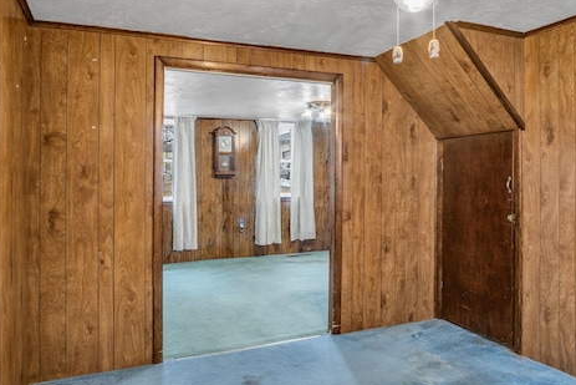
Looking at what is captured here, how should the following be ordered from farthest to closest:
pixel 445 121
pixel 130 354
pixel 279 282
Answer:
pixel 279 282, pixel 445 121, pixel 130 354

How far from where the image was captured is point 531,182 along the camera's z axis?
2904 millimetres

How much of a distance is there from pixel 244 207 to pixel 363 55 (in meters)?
3.87

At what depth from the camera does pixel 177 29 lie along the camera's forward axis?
104 inches

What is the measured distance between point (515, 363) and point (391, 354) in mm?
805

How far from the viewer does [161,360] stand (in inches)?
111

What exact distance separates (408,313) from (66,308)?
8.59 feet

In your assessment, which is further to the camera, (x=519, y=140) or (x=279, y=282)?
(x=279, y=282)

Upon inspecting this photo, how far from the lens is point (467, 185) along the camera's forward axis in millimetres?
3334

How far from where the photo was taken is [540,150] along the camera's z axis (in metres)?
2.86

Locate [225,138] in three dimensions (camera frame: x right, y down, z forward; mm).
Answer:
(-972, -837, 6350)

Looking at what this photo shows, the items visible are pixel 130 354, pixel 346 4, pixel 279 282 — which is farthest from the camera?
pixel 279 282

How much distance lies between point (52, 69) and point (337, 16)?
1.80m

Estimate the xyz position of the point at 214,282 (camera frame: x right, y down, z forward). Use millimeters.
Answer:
(-896, 1083, 5017)

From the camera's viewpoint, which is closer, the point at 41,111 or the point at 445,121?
the point at 41,111

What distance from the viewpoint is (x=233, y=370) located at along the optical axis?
270 centimetres

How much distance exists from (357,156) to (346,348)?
145 cm

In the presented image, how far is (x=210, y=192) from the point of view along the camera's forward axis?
6.44 m

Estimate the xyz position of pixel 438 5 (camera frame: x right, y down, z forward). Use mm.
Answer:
(854, -1063, 2318)

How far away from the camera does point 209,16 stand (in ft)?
8.00

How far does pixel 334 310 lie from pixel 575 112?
7.06 ft

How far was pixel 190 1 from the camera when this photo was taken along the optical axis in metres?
2.23

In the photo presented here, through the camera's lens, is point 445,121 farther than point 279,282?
No
